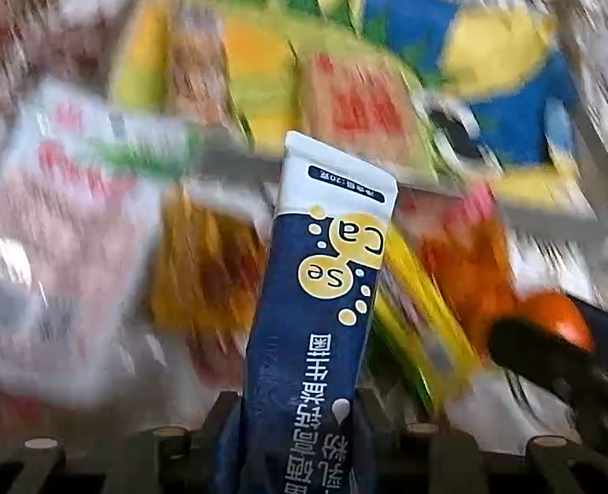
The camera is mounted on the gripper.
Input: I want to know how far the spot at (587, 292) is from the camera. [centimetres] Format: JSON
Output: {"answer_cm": 39.0}
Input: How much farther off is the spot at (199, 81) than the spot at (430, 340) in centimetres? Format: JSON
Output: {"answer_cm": 6.1}
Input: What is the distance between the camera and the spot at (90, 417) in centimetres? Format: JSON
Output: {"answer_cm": 22.4}
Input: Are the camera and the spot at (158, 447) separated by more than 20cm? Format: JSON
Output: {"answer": false}
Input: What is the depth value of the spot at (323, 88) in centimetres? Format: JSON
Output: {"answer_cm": 39.0}
